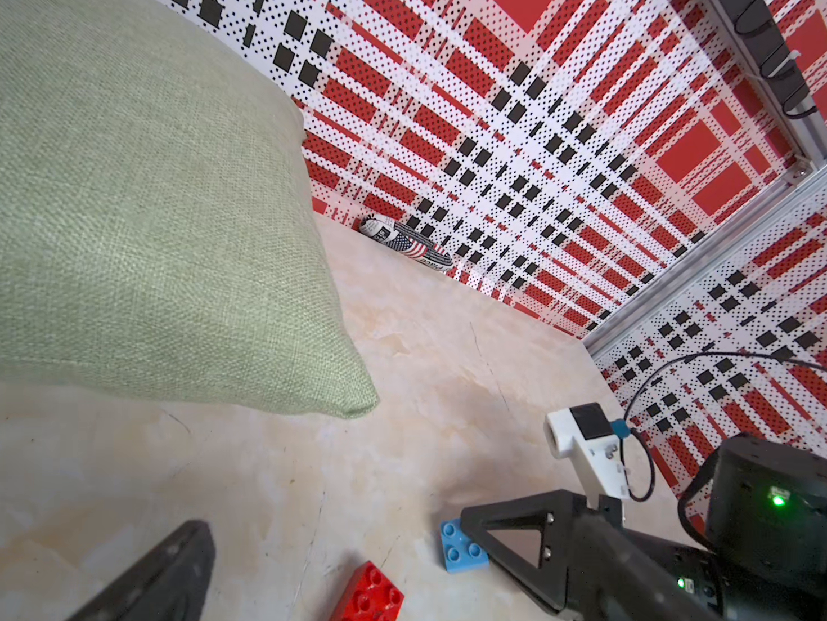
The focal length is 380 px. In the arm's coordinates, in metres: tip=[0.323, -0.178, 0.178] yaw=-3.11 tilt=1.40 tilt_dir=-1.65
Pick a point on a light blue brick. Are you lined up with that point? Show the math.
Light blue brick: at (455, 543)
Where the gripper would land if it went straight down: below the image
Error right in the image ≈ 0.158 m
Error up in the image ≈ 0.088 m
Image right, in the arm's axes = (cos(yaw), sin(yaw)) = (cos(-3.11), sin(-3.11)) = (-1.000, -0.032)
Image up, in the arm's axes = (-sin(yaw), cos(yaw)) = (0.032, -1.000)
Move = error right * image right + error up * image up = 0.158 * (-1.000, -0.032) + 0.088 * (0.032, -1.000) = (-0.155, -0.093) m
Target = tip + move = (0.323, -0.178) + (-0.155, -0.093) = (0.168, -0.271) m
Length of the move = sqrt((-0.155)^2 + (-0.093)^2) = 0.181 m
Lined up (within 0.02 m)? 0.181 >= 0.02, so no
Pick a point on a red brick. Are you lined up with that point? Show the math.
Red brick: at (360, 617)
Where the gripper would land if it went straight down: below the image
Error right in the image ≈ 0.077 m
Error up in the image ≈ 0.031 m
Image right, in the arm's axes = (cos(yaw), sin(yaw)) = (cos(-3.11), sin(-3.11)) = (-1.000, -0.032)
Image up, in the arm's axes = (-sin(yaw), cos(yaw)) = (0.032, -1.000)
Move = error right * image right + error up * image up = 0.077 * (-1.000, -0.032) + 0.031 * (0.032, -1.000) = (-0.076, -0.033) m
Target = tip + move = (0.323, -0.178) + (-0.076, -0.033) = (0.247, -0.211) m
Length of the move = sqrt((-0.076)^2 + (-0.033)^2) = 0.083 m
Lined up (within 0.02 m)? 0.083 >= 0.02, so no
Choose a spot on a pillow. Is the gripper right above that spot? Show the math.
Pillow: at (79, 195)
Where the gripper would land if it went straight down: below the image
Error right in the image ≈ -0.129 m
Error up in the image ≈ 0.108 m
Image right, in the arm's axes = (cos(yaw), sin(yaw)) = (cos(-3.11), sin(-3.11)) = (-1.000, -0.032)
Image up, in the arm's axes = (-sin(yaw), cos(yaw)) = (0.032, -1.000)
Move = error right * image right + error up * image up = -0.129 * (-1.000, -0.032) + 0.108 * (0.032, -1.000) = (0.132, -0.104) m
Target = tip + move = (0.323, -0.178) + (0.132, -0.104) = (0.455, -0.282) m
Length of the move = sqrt(0.132^2 + (-0.104)^2) = 0.168 m
Lined up (within 0.02 m)? 0.168 >= 0.02, so no
